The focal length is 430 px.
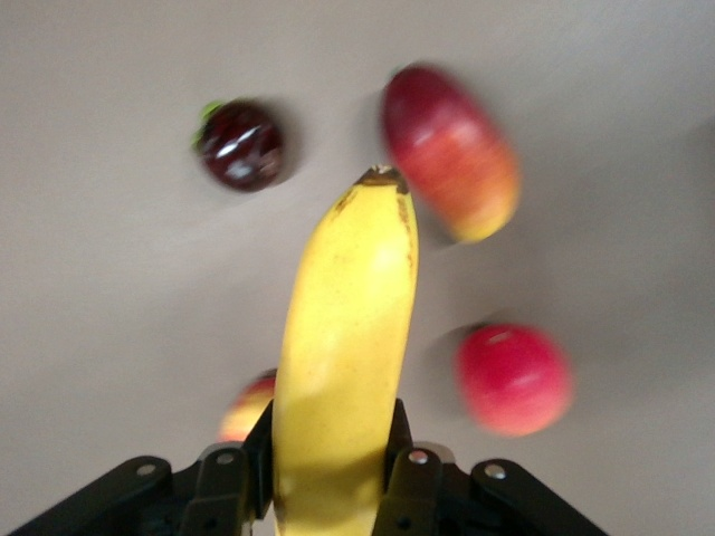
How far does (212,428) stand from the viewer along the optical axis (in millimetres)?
387

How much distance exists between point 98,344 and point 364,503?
0.337 meters

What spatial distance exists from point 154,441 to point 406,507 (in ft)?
1.248

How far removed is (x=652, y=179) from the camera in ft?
1.016

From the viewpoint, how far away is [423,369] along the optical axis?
36.0 cm

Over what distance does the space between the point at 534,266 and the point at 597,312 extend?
0.209 ft

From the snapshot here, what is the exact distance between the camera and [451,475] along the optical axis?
116 mm

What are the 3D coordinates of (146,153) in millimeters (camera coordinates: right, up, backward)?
(-163, 91, -327)

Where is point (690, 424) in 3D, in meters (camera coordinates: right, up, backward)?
(0.276, -0.127, -0.359)

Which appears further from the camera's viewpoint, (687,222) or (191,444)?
(191,444)

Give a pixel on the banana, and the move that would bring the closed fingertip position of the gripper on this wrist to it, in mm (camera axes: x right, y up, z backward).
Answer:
(341, 335), offset (5, 45, 48)

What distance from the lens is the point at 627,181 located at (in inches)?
12.26

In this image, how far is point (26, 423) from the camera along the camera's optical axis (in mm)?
398

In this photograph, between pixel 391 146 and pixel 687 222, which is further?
pixel 687 222

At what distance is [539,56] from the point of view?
0.293m

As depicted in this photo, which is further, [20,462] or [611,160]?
[20,462]

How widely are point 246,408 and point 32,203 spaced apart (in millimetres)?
237

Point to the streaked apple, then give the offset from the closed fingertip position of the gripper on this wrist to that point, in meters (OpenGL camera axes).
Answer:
(248, 404), offset (-0.073, -0.036, -0.157)

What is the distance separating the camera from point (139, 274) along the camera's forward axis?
35.3 centimetres
